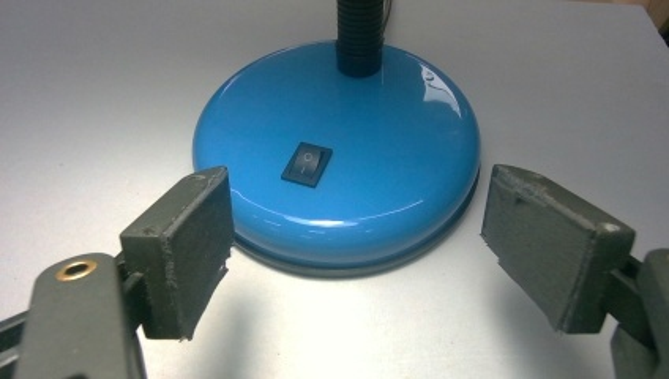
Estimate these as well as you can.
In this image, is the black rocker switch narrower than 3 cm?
yes
